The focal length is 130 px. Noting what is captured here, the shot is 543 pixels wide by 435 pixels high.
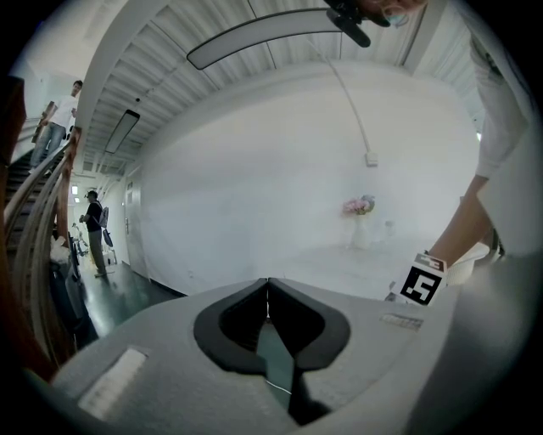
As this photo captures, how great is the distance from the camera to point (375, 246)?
26.60 inches

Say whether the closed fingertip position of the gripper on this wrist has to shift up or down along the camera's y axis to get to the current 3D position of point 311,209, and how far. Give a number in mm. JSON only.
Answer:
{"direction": "up", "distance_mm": 98}

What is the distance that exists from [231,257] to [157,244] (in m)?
1.34

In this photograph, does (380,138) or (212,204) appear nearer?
(380,138)

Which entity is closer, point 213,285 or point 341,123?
point 341,123

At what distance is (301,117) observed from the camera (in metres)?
0.91

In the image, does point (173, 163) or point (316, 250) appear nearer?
point (316, 250)

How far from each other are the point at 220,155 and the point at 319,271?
1258 mm

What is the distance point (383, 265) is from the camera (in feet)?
1.41

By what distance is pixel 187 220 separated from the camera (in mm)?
1269

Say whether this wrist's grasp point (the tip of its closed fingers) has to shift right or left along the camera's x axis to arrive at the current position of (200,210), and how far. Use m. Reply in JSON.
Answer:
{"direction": "left", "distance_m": 0.711}

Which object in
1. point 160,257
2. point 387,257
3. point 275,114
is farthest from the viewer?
point 160,257

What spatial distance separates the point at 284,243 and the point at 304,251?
0.16 m

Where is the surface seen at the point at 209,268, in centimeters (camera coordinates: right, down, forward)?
(-60.6, 53.7, 116.9)

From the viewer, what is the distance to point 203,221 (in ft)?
3.91

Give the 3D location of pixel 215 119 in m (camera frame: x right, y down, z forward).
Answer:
(-0.613, -1.091, 1.188)

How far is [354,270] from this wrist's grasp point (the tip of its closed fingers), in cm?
50.7

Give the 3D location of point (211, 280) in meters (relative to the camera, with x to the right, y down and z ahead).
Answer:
(-0.598, 0.668, 1.165)

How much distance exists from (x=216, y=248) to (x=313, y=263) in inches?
35.61

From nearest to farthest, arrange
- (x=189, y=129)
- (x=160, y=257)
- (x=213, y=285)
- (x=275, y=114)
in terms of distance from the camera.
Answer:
(x=275, y=114) < (x=213, y=285) < (x=189, y=129) < (x=160, y=257)

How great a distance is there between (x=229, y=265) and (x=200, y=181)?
0.89m

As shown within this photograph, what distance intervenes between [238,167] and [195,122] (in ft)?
3.44

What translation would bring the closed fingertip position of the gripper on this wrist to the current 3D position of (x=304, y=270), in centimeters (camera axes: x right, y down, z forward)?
(14.2, 19.0, 42.2)

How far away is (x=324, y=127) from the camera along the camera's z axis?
86.1 centimetres

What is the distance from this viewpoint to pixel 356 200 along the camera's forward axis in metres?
0.69

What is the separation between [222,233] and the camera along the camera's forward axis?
112.0cm

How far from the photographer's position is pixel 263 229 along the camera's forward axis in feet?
3.29
